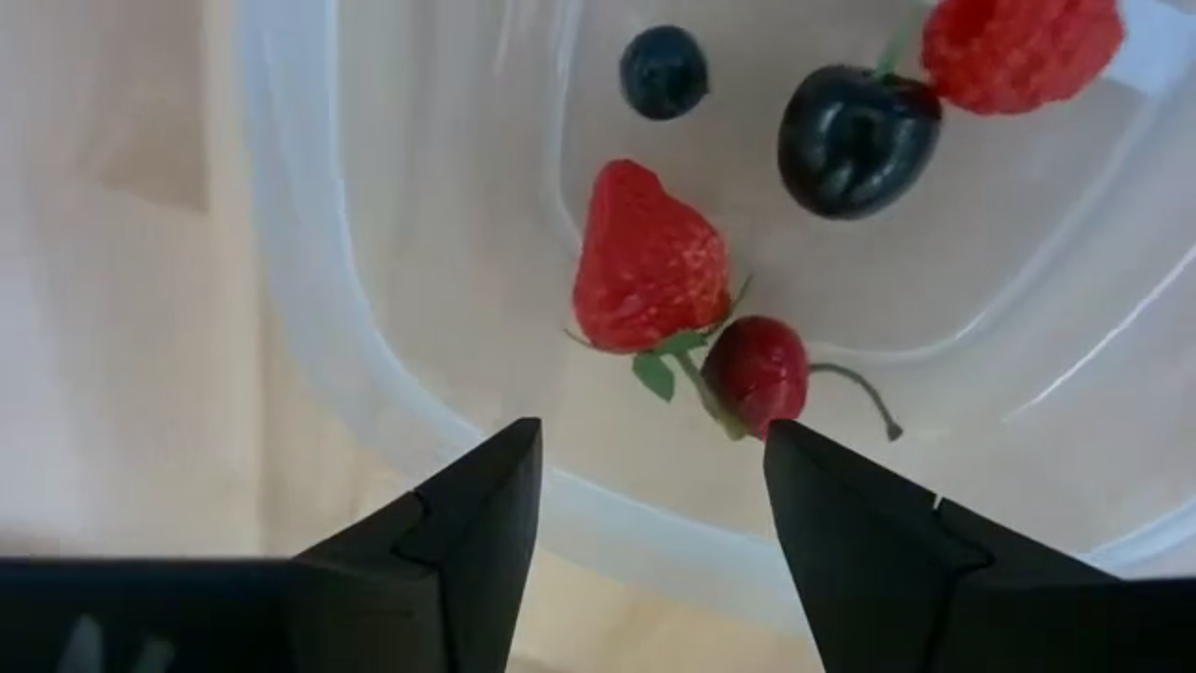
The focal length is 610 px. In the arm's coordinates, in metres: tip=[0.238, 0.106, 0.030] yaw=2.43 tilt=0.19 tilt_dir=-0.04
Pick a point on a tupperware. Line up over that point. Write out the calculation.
Tupperware: pixel (374, 356)
Where the gripper would land: (670, 347)
Offset right in the image ~ -0.077 m
Offset up in the image ~ -0.008 m
Image right, in the arm's axes = (cos(yaw), sin(yaw)) = (cos(2.43), sin(2.43)) = (-0.757, 0.653)
Image up, in the arm's axes = (-sin(yaw), cos(yaw)) = (-0.653, -0.757)
Move = offset right * image right + offset up * image up = -0.077 * (-0.757, 0.653) + (-0.008) * (-0.653, -0.757) = (0.064, -0.044) m
Target = tip + move = (0.238, 0.106) + (0.064, -0.044) = (0.302, 0.062) m
Length of the move = sqrt(0.064**2 + (-0.044)**2) = 0.078 m
Lined up to begin with (within 0.02 m)? 0.078 >= 0.02, so no
